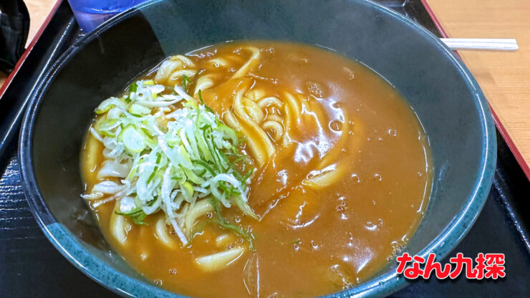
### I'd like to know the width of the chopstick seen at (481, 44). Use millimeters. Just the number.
7

